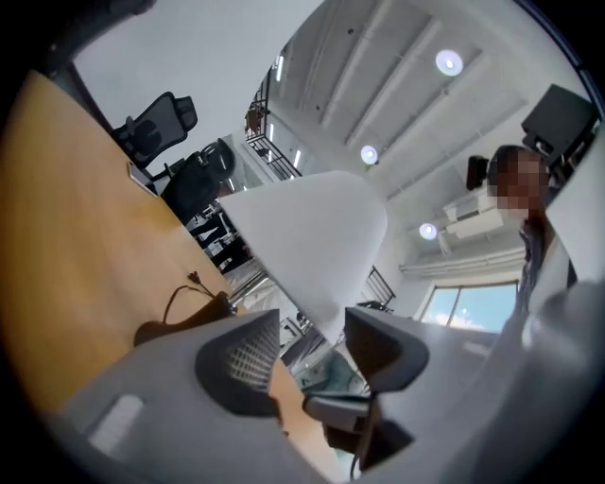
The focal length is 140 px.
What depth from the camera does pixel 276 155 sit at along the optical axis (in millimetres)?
4594

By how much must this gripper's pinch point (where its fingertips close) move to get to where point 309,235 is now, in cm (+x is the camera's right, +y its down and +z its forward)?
(-0.6, -5.8, 1.1)

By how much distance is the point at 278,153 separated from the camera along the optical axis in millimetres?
4575

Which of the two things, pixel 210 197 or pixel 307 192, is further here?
pixel 210 197

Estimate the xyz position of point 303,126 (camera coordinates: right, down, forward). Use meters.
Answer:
(-0.105, -4.045, 4.212)

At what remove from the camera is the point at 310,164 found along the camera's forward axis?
4.747m

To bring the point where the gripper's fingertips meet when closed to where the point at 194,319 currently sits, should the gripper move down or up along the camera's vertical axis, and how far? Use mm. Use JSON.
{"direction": "down", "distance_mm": 47}

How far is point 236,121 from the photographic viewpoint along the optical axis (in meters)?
2.077

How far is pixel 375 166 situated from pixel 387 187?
2.551ft

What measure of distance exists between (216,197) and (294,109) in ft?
19.025

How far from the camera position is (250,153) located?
3907mm

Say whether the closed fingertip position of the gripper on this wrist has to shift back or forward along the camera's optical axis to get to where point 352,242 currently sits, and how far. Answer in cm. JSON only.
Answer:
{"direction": "forward", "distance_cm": 2.3}

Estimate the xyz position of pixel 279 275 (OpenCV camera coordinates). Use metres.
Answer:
(-0.021, 0.026, 0.105)

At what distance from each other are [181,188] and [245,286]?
89.3 cm

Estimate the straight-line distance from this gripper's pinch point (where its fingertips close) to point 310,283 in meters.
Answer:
0.020

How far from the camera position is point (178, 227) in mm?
475

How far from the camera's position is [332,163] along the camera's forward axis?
4.333 meters

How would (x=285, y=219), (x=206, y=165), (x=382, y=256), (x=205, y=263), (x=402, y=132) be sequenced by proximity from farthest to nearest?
(x=382, y=256)
(x=402, y=132)
(x=206, y=165)
(x=205, y=263)
(x=285, y=219)

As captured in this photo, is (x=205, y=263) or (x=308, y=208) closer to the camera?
(x=308, y=208)

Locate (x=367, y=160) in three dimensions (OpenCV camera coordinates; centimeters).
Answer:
(187.2, -251.7, 388.9)

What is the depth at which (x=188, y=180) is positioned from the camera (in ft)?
2.139

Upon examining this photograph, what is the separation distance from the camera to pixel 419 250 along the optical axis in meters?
4.440

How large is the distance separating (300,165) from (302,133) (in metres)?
1.172

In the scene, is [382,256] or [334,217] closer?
[334,217]

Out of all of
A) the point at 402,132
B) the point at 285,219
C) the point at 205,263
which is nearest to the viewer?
the point at 285,219

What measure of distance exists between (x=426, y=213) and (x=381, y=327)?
510.8cm

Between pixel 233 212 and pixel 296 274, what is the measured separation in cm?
7.0
